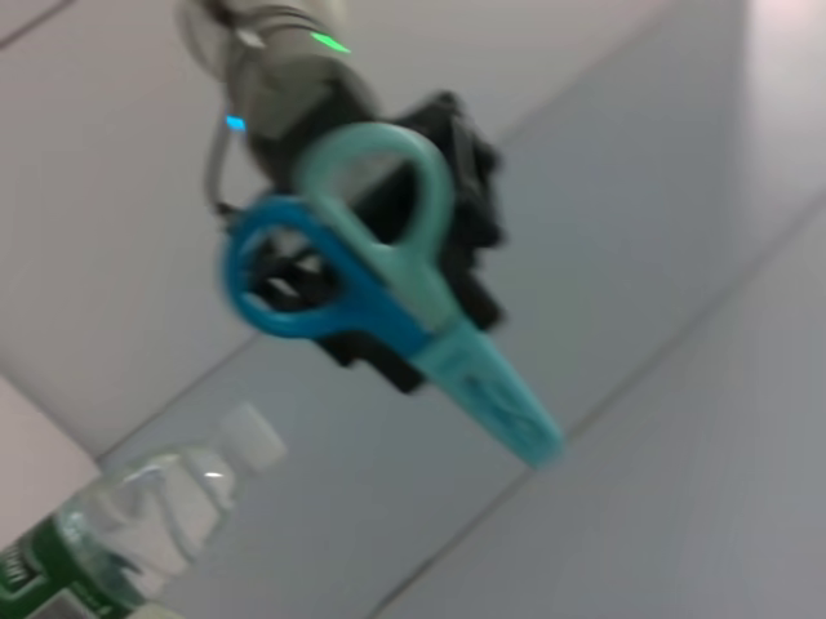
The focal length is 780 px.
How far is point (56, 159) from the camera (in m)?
0.734
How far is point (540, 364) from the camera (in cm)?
69.3
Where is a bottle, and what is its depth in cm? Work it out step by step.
Location: (105, 555)
Opposite edges: (100, 478), (177, 576)
Size in the image = √((177 − 100)² + (576 − 478)²) = 125 px
True size ≈ 5.6 cm
Depth = focal length × true size ÷ size in the image = 780 × 5.6 ÷ 125 = 34.9 cm
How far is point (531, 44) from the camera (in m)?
0.961
